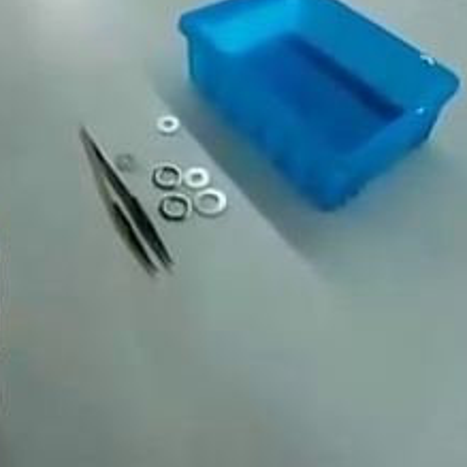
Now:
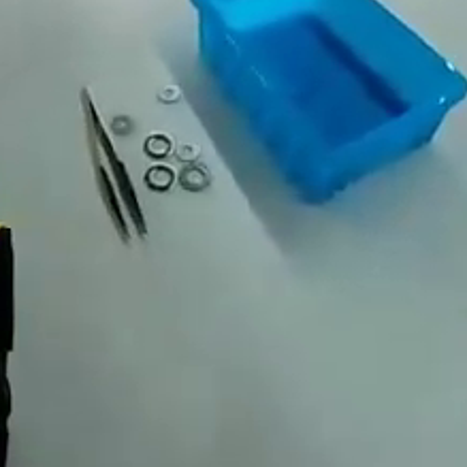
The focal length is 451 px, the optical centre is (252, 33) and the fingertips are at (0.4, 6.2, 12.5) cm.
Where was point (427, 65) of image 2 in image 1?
[417, 68]
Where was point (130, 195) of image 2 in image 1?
[148, 229]
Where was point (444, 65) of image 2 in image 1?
[434, 65]
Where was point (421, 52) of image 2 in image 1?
[409, 57]
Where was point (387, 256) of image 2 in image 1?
[405, 253]
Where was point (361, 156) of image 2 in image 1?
[368, 161]
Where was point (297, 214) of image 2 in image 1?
[313, 224]
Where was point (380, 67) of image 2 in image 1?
[370, 76]
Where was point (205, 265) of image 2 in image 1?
[233, 286]
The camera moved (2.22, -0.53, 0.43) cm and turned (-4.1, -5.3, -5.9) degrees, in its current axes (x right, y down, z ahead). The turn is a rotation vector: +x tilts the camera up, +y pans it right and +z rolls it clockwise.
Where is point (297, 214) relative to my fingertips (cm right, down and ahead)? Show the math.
Match in image 1: (313, 224)
Lens distortion: noticeable, but triangulation still works here
Without the rotation = (313, 224) rotated by (4.1, 5.3, 5.9) degrees = (336, 197)
Shift in x = 336 − 297 = 39 px
Pixels from centre = 336 − 252 = 84 px
Depth = (focal length × move right − pixels from centre × move ahead) ÷ shift = (451 × 2.22 − 84 × 0.43) ÷ 39 = (1001.22 − 36.12) ÷ 39 = 965.1 ÷ 39 = 24.7 cm
Right of the camera ≈ 2.6 cm
Down from the camera ≈ 10.5 cm
From the fingertips = (right, down, depth) − fingertips = (2.6, 10.5, 24.7) − (0.4, 6.2, 12.5) = (2.2, 4.3, 12.2) cm
Would closing now pinch that exact spot? no
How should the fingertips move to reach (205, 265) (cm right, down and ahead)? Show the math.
Match in image 1: (233, 286)
Lens distortion: noticeable, but triangulation still works here
Without the rotation = (233, 286) rotated by (4.1, 5.3, 5.9) degrees = (251, 244)
Shift in x = 251 − 205 = 46 px
Pixels from centre = 251 − 252 = -1 px
Depth = (focal length × move right − pixels from centre × move ahead) ÷ shift = (451 × 2.22 − (-1) × 0.43) ÷ 46 = (1001.22 − (-0.43)) ÷ 46 = 1001.65 ÷ 46 = 21.8 cm
Right of the camera ≈ -2.5 cm
Down from the camera ≈ 12.5 cm
From the fingertips = (right, down, depth) − fingertips = (-2.5, 12.5, 21.8) − (0.4, 6.2, 12.5) = (-2.9, 6.3, 9.3) cm
Would closing now pinch that exact spot? no
